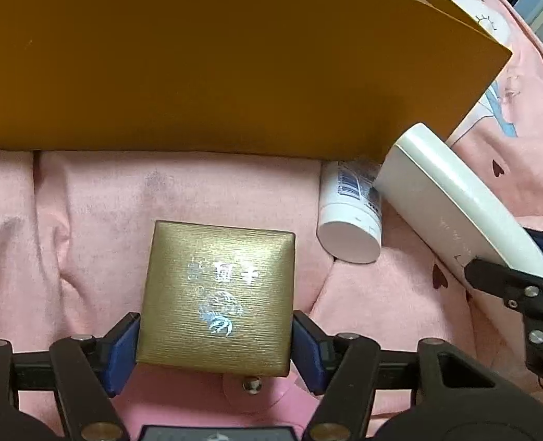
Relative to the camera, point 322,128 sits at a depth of 8.8 inches.
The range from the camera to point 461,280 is 8.9 inches.
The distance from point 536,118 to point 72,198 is 16.7 inches.
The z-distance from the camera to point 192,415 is 6.6 inches.
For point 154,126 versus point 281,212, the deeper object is point 281,212.
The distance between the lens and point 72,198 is 6.7 inches.
